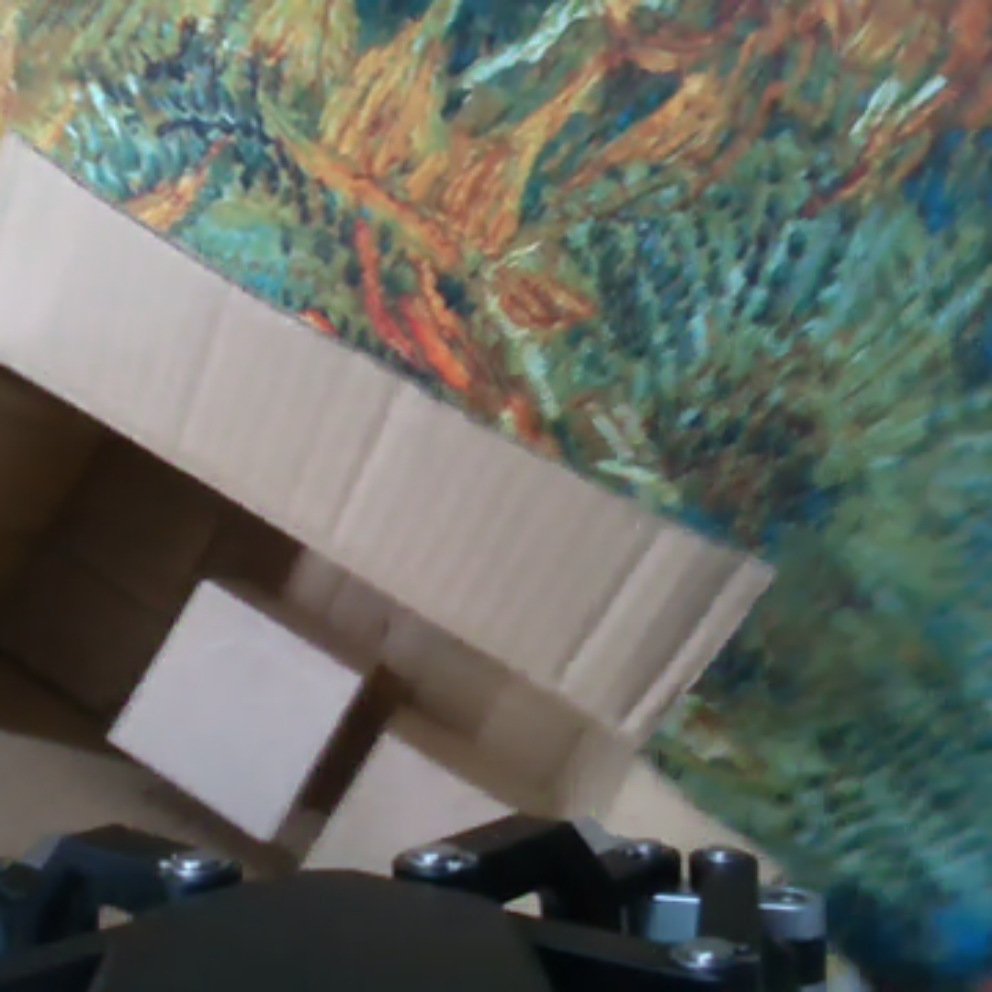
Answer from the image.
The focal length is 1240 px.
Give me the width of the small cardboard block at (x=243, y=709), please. 5.9 centimeters
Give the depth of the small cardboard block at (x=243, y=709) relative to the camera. 38.2 centimeters
